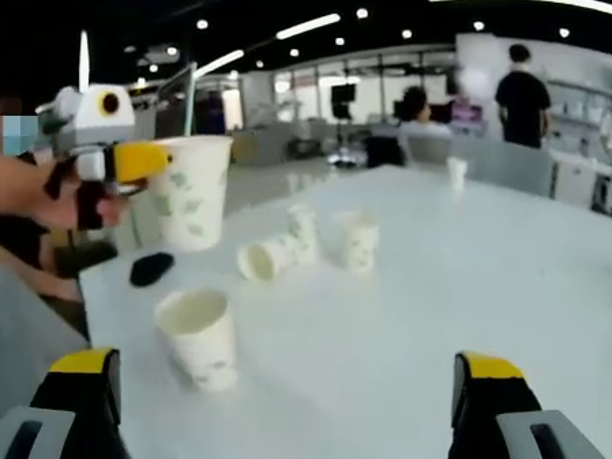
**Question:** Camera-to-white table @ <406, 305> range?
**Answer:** 36.4 centimeters

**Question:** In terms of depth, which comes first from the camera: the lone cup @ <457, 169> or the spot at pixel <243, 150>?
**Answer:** The lone cup @ <457, 169>

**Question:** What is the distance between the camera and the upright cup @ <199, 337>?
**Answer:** 21.0 centimeters

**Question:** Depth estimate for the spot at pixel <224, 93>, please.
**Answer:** 510.6 centimeters

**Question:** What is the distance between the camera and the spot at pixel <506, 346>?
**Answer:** 26.2 centimeters

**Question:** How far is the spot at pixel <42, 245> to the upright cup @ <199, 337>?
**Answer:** 96.0 centimeters

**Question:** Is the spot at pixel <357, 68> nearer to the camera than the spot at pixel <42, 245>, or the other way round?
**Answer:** The spot at pixel <42, 245>

